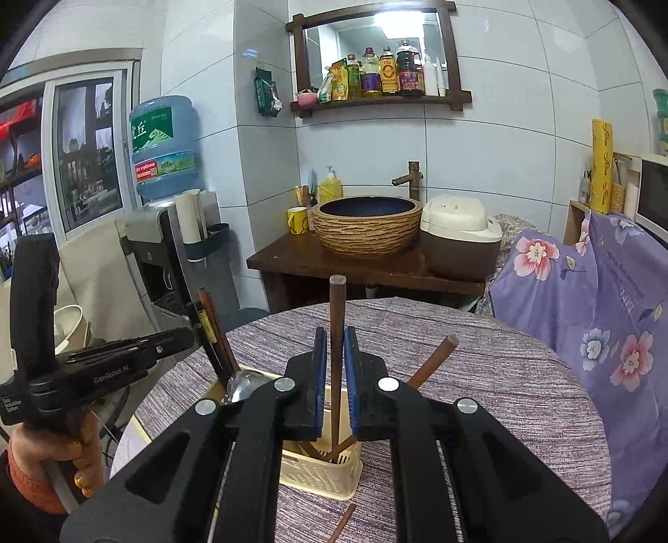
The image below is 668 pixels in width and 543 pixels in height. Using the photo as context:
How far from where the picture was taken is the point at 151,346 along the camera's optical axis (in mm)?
137

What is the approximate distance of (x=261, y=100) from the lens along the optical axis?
0.78m

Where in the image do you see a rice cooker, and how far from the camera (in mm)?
[459, 238], 561 mm

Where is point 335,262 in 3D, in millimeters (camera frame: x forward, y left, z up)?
(793, -4, 20)

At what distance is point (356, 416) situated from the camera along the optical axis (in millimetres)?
68

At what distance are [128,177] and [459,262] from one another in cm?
128.3

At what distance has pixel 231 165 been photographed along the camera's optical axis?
0.82m

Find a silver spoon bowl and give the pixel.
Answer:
(246, 386)

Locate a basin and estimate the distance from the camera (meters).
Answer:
(368, 225), 0.711 meters

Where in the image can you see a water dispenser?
[166,250]

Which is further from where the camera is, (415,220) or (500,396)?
(415,220)

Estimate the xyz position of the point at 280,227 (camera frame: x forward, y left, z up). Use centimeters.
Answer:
(107.6, 23.2, 18.2)

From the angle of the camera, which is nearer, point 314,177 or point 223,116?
point 223,116

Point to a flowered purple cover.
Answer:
[585, 313]

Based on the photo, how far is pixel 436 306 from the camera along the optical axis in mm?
531

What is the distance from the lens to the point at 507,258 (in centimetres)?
60.1

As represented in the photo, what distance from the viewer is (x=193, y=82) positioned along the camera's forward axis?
708mm

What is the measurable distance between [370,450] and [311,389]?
0.900ft

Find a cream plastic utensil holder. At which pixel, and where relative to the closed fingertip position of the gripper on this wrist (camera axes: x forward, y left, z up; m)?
(321, 472), offset (0.024, 0.011, -0.120)

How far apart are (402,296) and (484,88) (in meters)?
0.90

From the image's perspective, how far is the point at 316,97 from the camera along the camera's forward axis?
900mm

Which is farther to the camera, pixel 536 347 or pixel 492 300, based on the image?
pixel 492 300

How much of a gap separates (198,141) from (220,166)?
0.538ft
